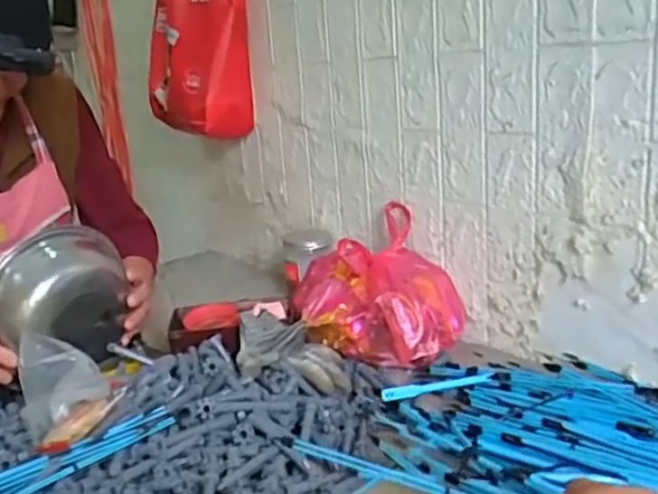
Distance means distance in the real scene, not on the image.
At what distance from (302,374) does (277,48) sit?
0.614m

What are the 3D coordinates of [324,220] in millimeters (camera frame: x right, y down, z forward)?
(-7, -46, 1179)

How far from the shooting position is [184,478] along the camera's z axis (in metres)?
0.633

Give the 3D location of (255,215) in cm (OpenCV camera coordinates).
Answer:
(-14.7, -6.2, 135.5)

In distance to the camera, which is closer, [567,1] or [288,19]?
[567,1]

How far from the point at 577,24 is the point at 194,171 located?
108.4 cm

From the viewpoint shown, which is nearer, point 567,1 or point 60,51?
point 567,1

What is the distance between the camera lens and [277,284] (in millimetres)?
1316

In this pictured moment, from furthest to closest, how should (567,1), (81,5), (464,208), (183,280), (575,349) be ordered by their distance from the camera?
(81,5) > (183,280) > (464,208) > (575,349) > (567,1)

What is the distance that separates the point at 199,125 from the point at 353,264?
508 mm

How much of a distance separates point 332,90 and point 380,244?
25.7 cm

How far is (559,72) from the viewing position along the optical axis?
0.770 metres

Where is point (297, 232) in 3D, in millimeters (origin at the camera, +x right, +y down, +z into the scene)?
(-56, -25, 1227)

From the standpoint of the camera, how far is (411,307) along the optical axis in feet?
2.911

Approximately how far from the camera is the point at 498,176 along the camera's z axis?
87.3cm

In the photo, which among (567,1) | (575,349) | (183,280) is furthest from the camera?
(183,280)

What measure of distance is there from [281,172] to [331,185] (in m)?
0.140

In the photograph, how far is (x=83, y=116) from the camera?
1.131 meters

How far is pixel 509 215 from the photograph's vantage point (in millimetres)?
874

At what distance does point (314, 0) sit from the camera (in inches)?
41.80

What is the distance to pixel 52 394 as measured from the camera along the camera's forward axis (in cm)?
73.4

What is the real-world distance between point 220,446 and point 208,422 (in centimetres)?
3.1
